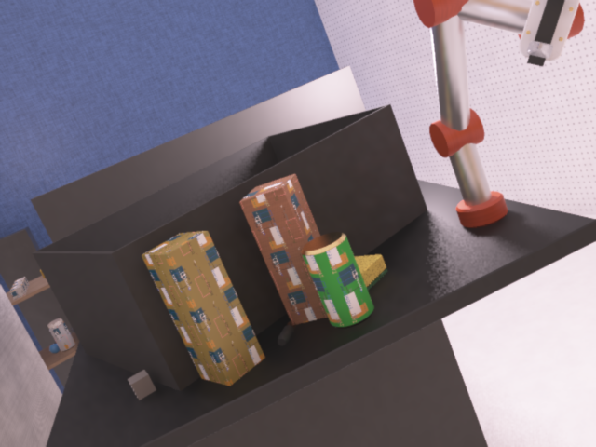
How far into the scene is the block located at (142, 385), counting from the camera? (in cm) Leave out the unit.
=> 88.5
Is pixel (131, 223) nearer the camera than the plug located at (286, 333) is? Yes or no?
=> no
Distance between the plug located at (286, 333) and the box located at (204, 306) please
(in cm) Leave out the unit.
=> 13.9
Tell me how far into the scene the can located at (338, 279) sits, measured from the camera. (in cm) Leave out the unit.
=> 81.9
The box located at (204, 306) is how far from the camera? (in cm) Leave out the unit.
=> 79.6
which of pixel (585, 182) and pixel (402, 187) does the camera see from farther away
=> pixel (585, 182)
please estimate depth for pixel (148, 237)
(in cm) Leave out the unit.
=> 83.9
